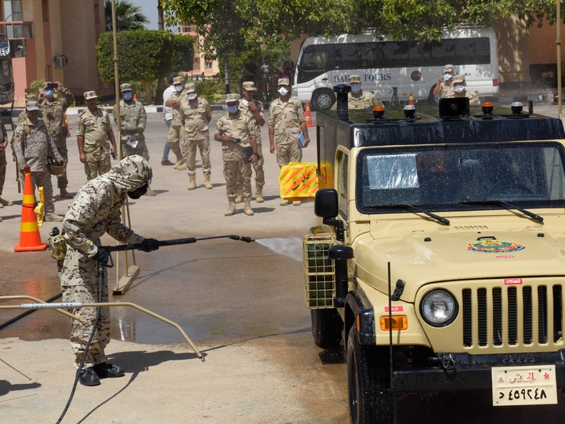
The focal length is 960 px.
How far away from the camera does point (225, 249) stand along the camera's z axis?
40.4 ft

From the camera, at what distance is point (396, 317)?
207 inches

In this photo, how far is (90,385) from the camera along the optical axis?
7164mm

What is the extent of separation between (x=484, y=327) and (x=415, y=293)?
0.43 m

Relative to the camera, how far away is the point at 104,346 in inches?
289

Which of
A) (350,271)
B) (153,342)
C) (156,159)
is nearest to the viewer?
(350,271)

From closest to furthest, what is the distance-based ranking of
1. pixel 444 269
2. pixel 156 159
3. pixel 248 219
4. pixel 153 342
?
pixel 444 269 → pixel 153 342 → pixel 248 219 → pixel 156 159

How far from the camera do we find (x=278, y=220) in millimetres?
14160

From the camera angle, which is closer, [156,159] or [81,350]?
[81,350]

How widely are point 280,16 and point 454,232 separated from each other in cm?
1291

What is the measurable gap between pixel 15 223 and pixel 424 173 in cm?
960

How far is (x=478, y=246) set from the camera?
576 cm

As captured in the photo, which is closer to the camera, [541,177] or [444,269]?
[444,269]

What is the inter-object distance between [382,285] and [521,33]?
119ft

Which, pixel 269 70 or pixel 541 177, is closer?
pixel 541 177

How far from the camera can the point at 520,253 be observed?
219 inches

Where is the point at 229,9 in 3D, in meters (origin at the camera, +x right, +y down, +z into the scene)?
(-1.05, -3.99, 18.95)

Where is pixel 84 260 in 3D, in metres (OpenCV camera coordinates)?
(-1.50, 0.37, 7.23)

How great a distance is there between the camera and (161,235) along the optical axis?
43.3ft

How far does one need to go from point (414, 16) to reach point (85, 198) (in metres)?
14.6

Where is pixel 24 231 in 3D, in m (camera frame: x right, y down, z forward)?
(-3.41, 0.26, 12.60)

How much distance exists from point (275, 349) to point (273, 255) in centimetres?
380

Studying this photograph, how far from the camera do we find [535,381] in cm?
518
